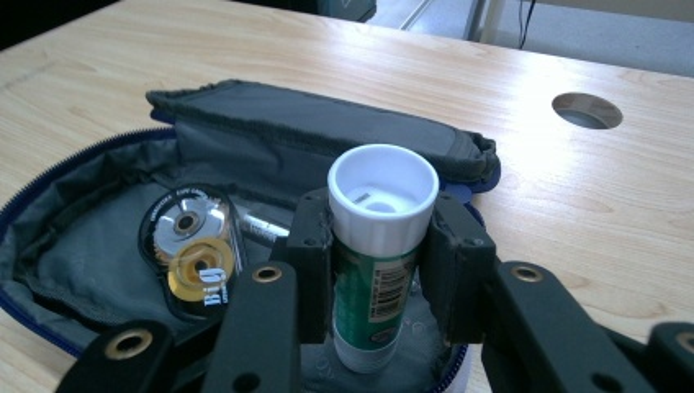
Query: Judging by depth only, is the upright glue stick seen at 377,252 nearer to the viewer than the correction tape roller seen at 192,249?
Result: yes
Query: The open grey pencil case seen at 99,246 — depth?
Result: The depth is 181 millimetres.
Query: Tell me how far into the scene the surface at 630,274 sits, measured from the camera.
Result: Roughly 181 millimetres from the viewpoint.
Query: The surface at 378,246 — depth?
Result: Roughly 81 millimetres.
